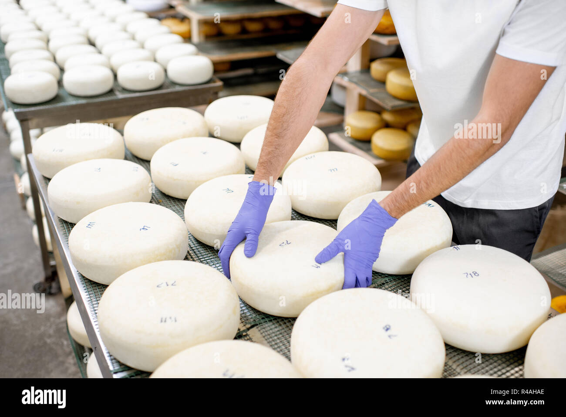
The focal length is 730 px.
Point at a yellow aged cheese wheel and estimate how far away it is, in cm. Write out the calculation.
Pixel: (392, 144)
Edges: (371, 141), (412, 146)
Apparent span = √((412 − 371)² + (146 − 141)²) = 41 px
Physical span ≈ 16.2 cm
Depth = focal length × physical span / apparent span = 730 × 16.2 / 41 = 288.4 cm
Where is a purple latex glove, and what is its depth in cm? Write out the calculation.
Pixel: (247, 222)
Edges: (224, 275), (266, 184)
Apparent span = √((266 − 224)² + (275 − 184)²) = 100 px
Physical span ≈ 20.7 cm
Depth = focal length × physical span / apparent span = 730 × 20.7 / 100 = 151.1 cm
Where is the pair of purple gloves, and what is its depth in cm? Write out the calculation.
Pixel: (345, 240)
Edges: (232, 223), (379, 247)
Apparent span = √((379 − 232)² + (247 − 223)²) = 149 px
Physical span ≈ 29.7 cm
Depth = focal length × physical span / apparent span = 730 × 29.7 / 149 = 145.5 cm
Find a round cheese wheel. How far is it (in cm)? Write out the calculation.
Pixel: (365, 337)
Edges: (291, 333), (443, 344)
Apparent span = √((443 − 291)² + (344 − 333)²) = 152 px
Physical span ≈ 26.6 cm
Depth = focal length × physical span / apparent span = 730 × 26.6 / 152 = 127.8 cm
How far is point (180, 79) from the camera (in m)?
2.604
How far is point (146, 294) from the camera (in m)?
1.346
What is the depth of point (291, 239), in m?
1.510
